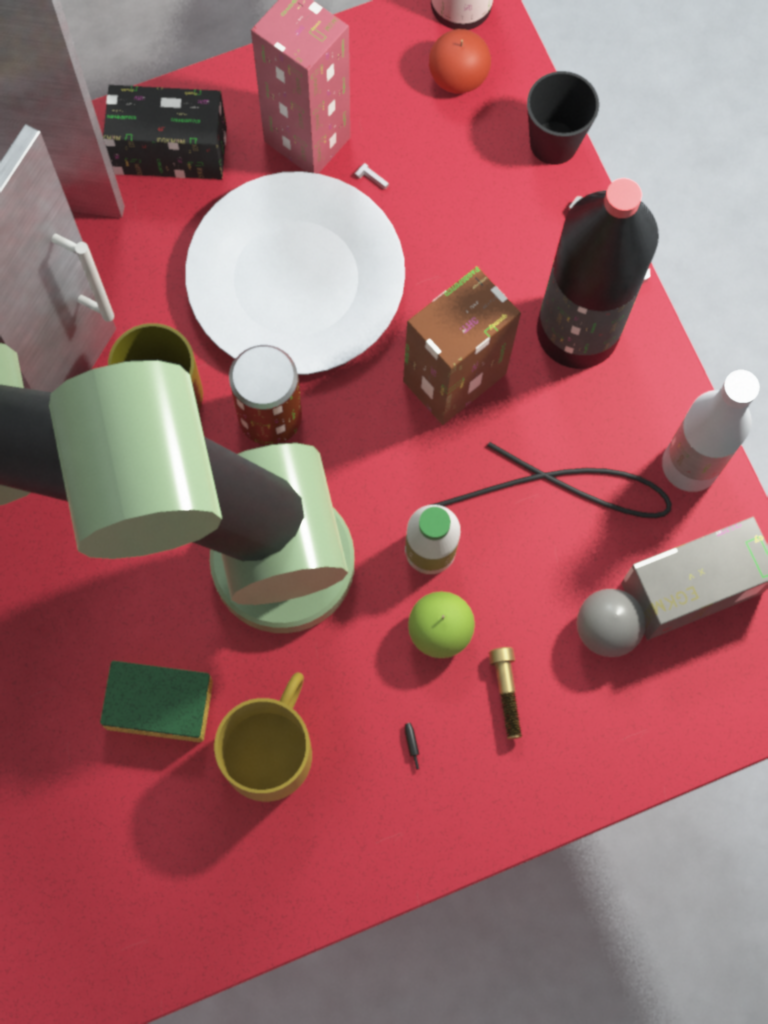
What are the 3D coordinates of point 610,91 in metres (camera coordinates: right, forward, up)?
(0.349, 2.502, 0.648)

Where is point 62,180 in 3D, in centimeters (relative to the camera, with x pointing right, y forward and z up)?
(-32.9, 166.4, 33.9)

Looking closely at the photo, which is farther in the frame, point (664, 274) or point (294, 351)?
point (664, 274)

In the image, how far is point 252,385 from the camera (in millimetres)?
1556

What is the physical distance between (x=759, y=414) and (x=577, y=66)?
61.9 centimetres

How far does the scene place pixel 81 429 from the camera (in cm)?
118.7

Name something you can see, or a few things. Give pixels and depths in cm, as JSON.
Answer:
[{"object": "bolt", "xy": [507, 689], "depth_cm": 158.3}, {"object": "can", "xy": [266, 394], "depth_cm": 155.4}]

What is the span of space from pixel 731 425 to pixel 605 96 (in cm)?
114.8

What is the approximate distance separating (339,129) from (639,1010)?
3.947ft

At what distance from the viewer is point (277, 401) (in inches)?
61.14

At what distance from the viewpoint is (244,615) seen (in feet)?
5.21

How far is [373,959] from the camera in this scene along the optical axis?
2.15 metres

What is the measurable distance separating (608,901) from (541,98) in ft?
3.51

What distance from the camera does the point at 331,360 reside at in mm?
1673

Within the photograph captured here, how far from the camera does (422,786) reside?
5.172 ft

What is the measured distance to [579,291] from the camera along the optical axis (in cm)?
151.8

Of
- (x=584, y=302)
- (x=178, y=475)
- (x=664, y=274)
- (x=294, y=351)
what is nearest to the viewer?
(x=178, y=475)

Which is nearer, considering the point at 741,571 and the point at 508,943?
the point at 741,571
